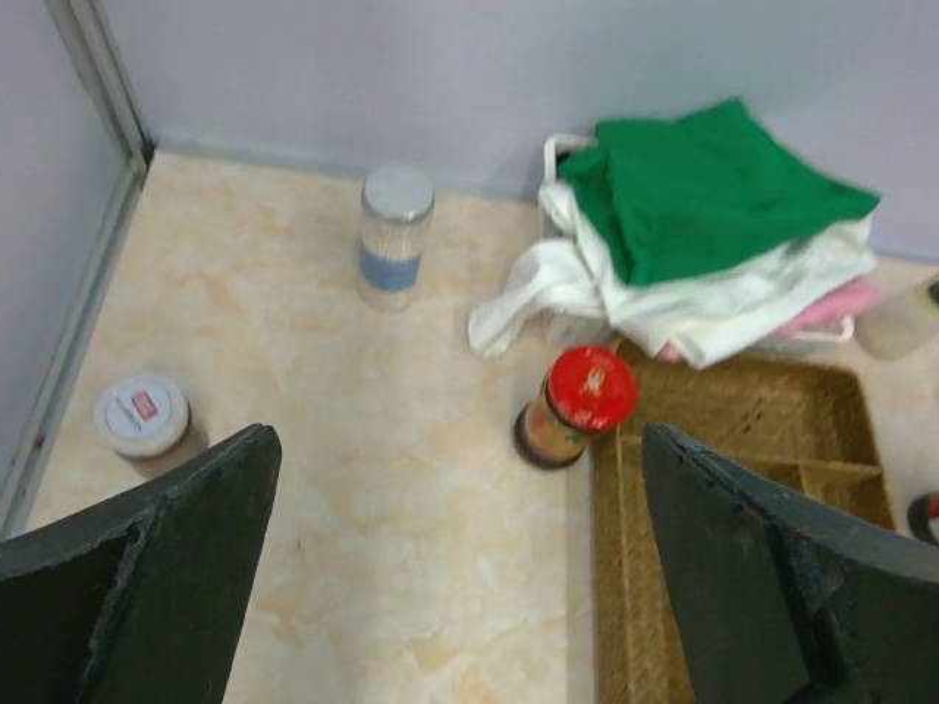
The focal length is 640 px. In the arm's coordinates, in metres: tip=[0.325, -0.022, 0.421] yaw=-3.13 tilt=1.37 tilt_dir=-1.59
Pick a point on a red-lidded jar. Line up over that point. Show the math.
Red-lidded jar: at (583, 404)
Going straight down, the gripper lands at: (377, 618)
Error right in the picture ~ 0.135 m
Error up in the picture ~ 0.132 m
Picture right, in the arm's axes = (cos(yaw), sin(yaw)) = (cos(-3.13), sin(-3.13)) = (-1.000, -0.012)
Picture up, in the arm's axes = (-sin(yaw), cos(yaw)) = (0.012, -1.000)
Move = error right * picture right + error up * picture up = 0.135 * (-1.000, -0.012) + 0.132 * (0.012, -1.000) = (-0.133, -0.134) m
Goal = tip + move = (0.325, -0.022) + (-0.133, -0.134) = (0.192, -0.156) m
Length of the move = sqrt((-0.133)**2 + (-0.134)**2) = 0.189 m
Lined up before moving (within 0.02 m)? 0.189 >= 0.02, so no
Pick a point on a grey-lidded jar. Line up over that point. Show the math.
Grey-lidded jar: at (398, 191)
Going straight down, the gripper lands at: (377, 618)
Error right in the picture ~ -0.009 m (measured parallel to the ground, though from here the point appears right of the landing spot)
Error up in the picture ~ 0.297 m
Picture right, in the arm's axes = (cos(yaw), sin(yaw)) = (cos(-3.13), sin(-3.13)) = (-1.000, -0.012)
Picture up, in the arm's axes = (-sin(yaw), cos(yaw)) = (0.012, -1.000)
Move = error right * picture right + error up * picture up = -0.009 * (-1.000, -0.012) + 0.297 * (0.012, -1.000) = (0.013, -0.297) m
Goal = tip + move = (0.325, -0.022) + (0.013, -0.297) = (0.338, -0.319) m
Length of the move = sqrt(0.013**2 + (-0.297)**2) = 0.297 m
Lined up before moving (within 0.02 m)? 0.297 >= 0.02, so no
